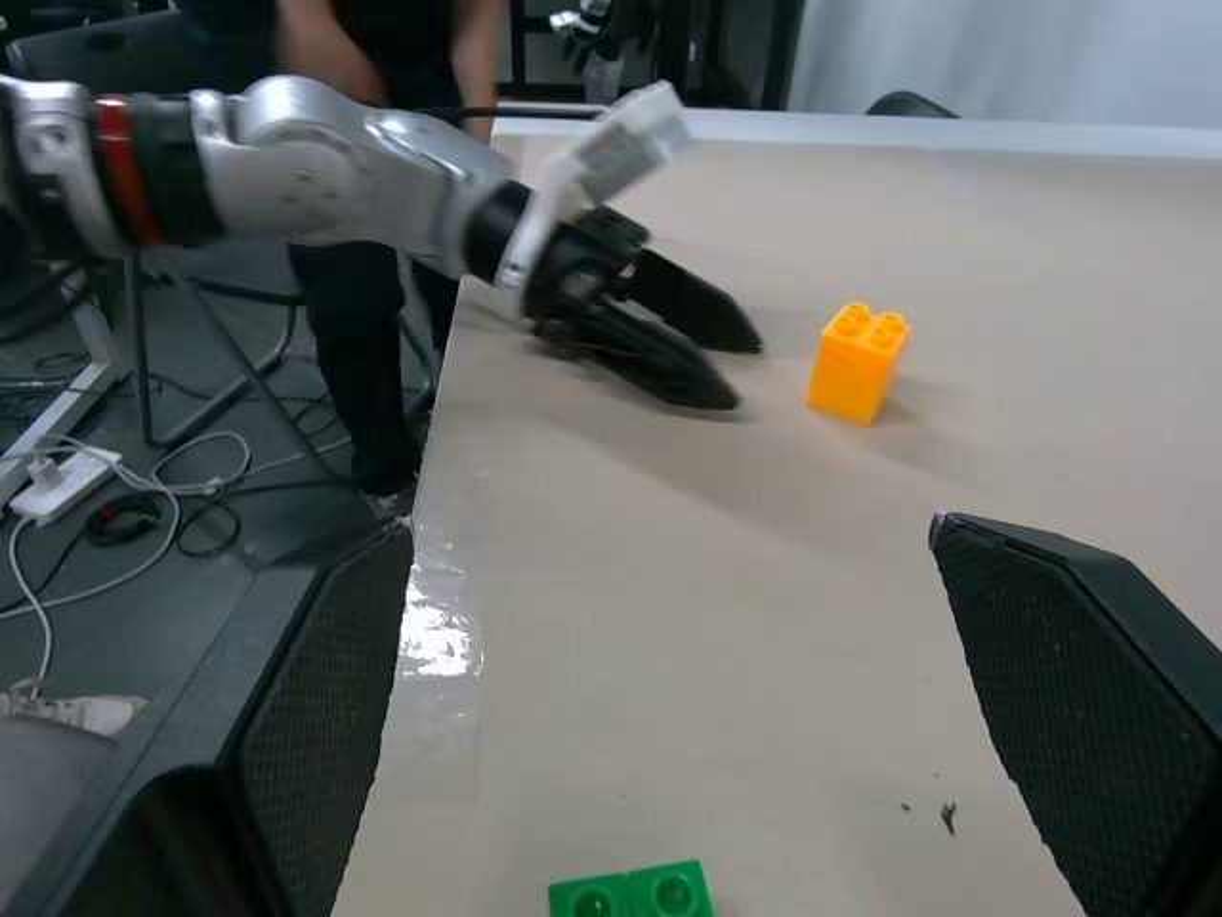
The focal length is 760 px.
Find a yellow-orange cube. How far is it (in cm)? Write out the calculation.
Pixel: (860, 342)
Edges: (836, 414), (872, 313)
Span in pixels = sqrt((872 - 836)^2 + (414 - 313)^2) = 107 px
True span ≈ 4.5 cm
Distance = focal length * true span / span in pixels = 760 * 4.5 / 107 = 32.0 cm
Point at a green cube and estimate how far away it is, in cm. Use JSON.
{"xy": [673, 889], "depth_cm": 14.8}
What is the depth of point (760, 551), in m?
0.263
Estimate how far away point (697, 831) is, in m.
0.186
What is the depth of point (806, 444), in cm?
31.3
